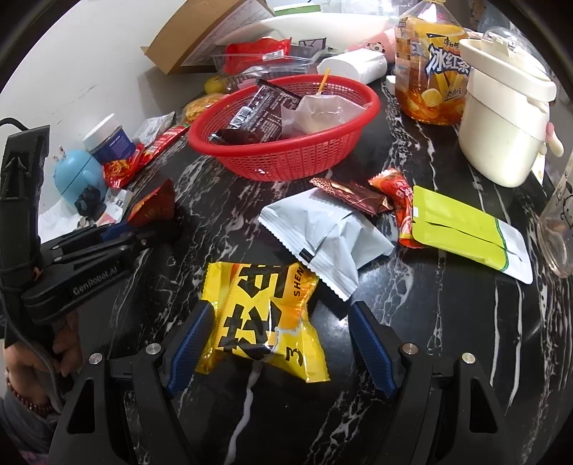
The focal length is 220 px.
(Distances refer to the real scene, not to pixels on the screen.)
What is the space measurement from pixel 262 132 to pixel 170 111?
1.387 ft

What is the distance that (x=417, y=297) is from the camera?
0.115 metres

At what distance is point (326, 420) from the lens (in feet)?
0.297

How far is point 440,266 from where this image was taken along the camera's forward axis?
12.1 centimetres

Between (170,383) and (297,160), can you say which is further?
(297,160)

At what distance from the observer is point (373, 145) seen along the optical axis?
198 millimetres

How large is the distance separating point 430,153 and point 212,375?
27.2 cm

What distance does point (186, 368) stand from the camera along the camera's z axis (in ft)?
0.239

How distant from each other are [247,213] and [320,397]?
5.72 inches

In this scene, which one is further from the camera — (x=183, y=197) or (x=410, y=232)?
(x=183, y=197)

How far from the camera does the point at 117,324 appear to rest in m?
0.148

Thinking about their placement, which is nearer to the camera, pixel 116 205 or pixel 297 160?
pixel 297 160

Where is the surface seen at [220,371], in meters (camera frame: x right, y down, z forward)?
(-0.038, 0.079, 0.117)

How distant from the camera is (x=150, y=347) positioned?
0.070 meters

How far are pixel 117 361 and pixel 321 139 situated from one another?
156 mm

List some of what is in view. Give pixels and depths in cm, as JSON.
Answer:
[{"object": "yellow packet", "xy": [265, 318], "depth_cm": 10.0}]

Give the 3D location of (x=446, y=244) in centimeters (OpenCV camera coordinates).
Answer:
(10.7, 0.0, 11.4)

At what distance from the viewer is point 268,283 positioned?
11.3 centimetres
